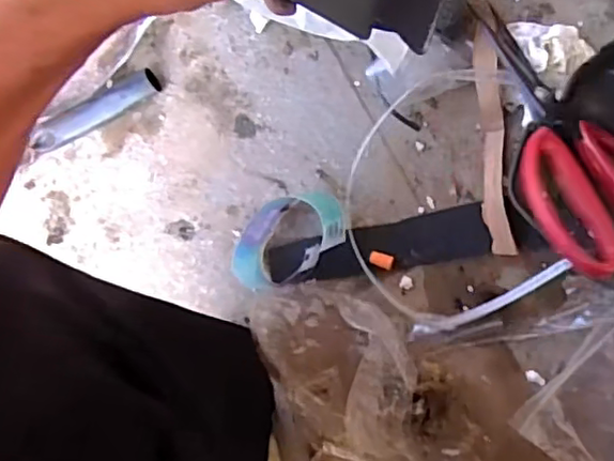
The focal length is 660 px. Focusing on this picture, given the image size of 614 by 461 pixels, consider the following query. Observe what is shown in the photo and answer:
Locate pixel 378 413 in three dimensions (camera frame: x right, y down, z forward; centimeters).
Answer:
(5.4, 13.4, 49.0)

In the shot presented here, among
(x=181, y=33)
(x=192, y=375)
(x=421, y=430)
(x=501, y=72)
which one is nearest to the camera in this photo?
(x=192, y=375)

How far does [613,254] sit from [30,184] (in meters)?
0.464

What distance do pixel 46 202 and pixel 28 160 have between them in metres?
0.037

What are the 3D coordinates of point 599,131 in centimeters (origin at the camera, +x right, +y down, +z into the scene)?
(19.5, -6.6, 41.2)

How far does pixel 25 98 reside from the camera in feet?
0.629

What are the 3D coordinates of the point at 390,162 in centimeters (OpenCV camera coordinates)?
(6.4, -5.2, 49.4)

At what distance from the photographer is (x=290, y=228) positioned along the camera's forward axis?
0.523 meters

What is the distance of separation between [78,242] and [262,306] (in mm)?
173

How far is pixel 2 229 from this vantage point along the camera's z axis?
581 millimetres

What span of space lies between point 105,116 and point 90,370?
31.5 centimetres

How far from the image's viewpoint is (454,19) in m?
0.433

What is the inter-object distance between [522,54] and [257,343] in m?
0.293

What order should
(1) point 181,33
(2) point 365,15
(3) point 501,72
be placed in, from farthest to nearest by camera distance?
1. (1) point 181,33
2. (3) point 501,72
3. (2) point 365,15

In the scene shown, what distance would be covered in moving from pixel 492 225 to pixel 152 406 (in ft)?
0.889

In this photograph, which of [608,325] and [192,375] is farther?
[608,325]

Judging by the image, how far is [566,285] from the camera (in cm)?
45.6

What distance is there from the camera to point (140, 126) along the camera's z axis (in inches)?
21.62

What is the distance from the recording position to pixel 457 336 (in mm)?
491

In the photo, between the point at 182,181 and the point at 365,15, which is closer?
the point at 365,15

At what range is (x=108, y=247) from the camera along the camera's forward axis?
57.3 cm

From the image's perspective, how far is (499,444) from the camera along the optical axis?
0.495 meters
